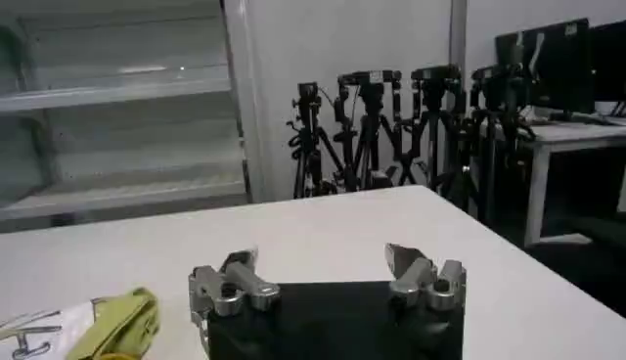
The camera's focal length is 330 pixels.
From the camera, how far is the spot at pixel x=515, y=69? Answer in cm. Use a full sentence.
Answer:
The camera is separated from the spot at pixel x=515, y=69 by 122.1 cm.
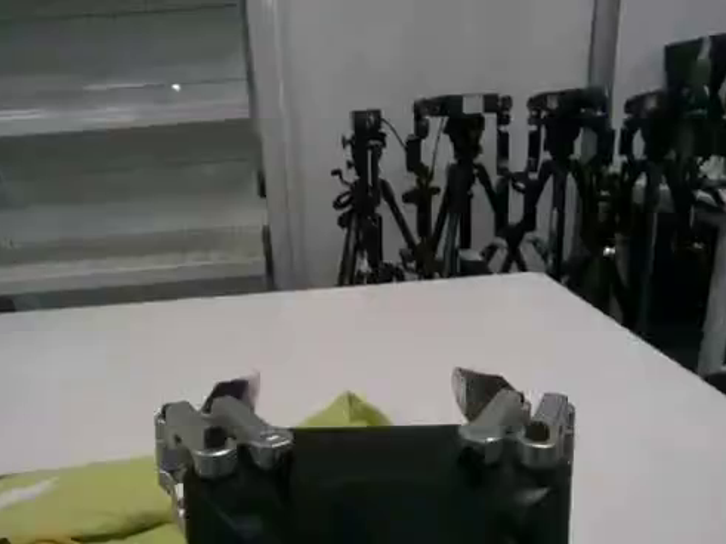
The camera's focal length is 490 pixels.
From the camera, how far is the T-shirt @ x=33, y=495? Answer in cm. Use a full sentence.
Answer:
The camera is separated from the T-shirt @ x=33, y=495 by 34.1 cm.
